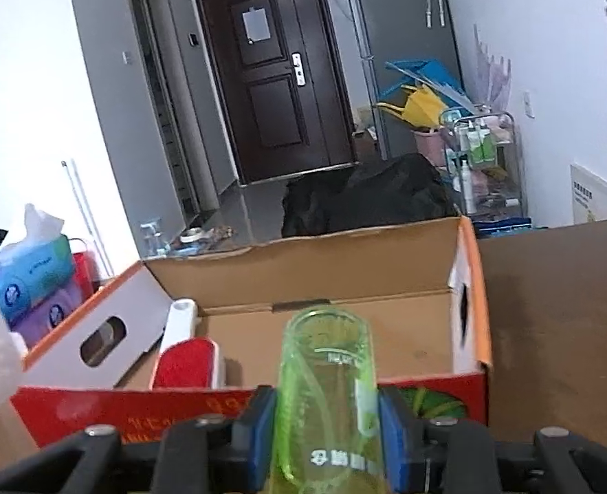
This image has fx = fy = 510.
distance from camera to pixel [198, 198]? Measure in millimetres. approximately 4112 millimetres
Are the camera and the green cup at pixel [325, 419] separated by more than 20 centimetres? no
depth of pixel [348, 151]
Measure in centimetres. approximately 482.6 centimetres
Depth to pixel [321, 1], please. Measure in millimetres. approximately 4366 millimetres
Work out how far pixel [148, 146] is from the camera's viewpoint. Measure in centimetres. approximately 329.1 centimetres
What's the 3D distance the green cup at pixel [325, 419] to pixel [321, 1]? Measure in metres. approximately 4.845 metres
